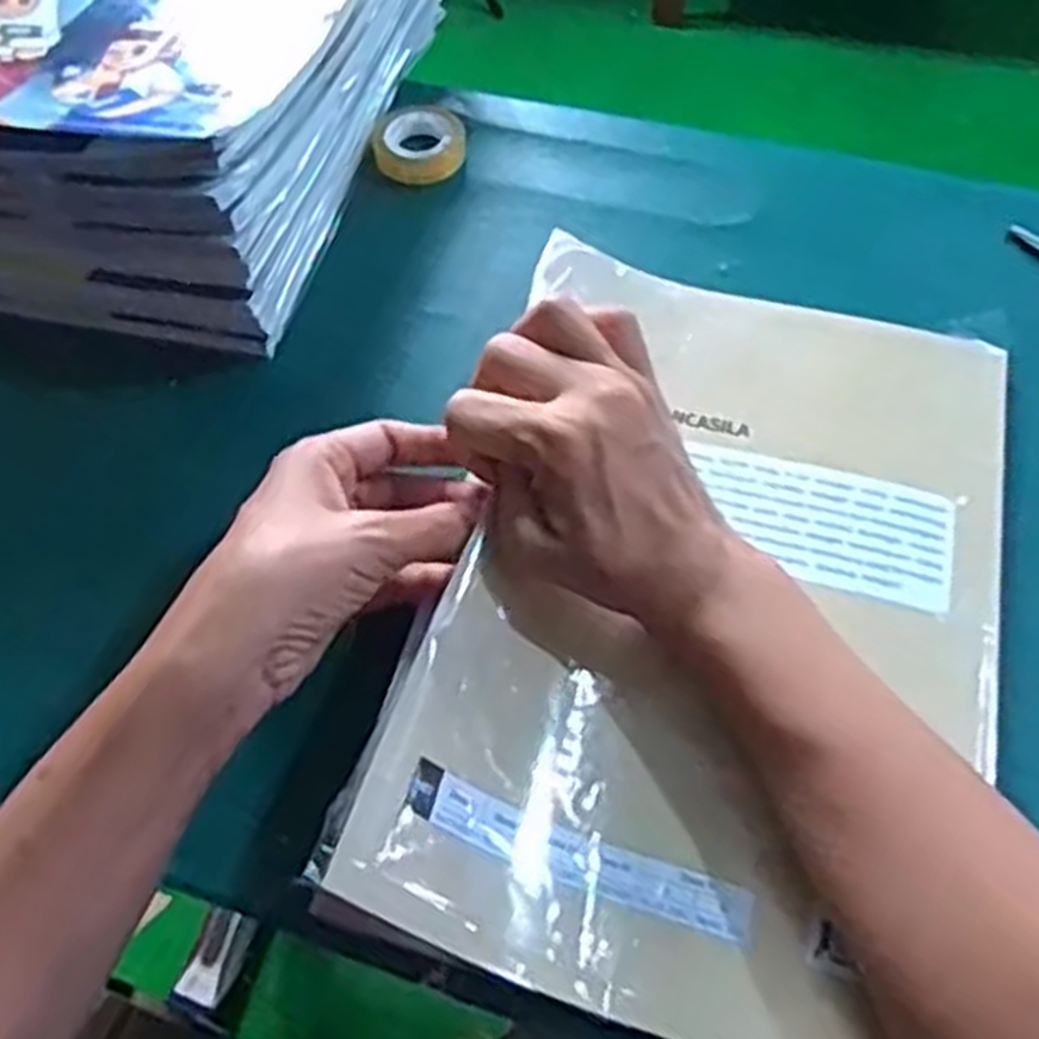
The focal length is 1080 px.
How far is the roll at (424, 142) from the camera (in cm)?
57.4
